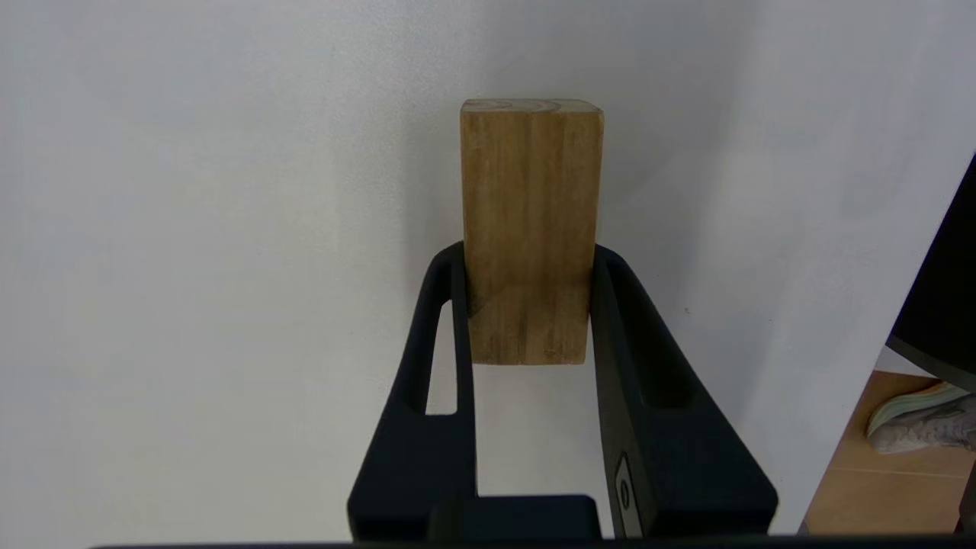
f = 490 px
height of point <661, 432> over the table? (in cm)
7cm.
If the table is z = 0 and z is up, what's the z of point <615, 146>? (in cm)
0cm.
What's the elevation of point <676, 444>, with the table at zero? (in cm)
7cm.
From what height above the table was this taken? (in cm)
13cm.
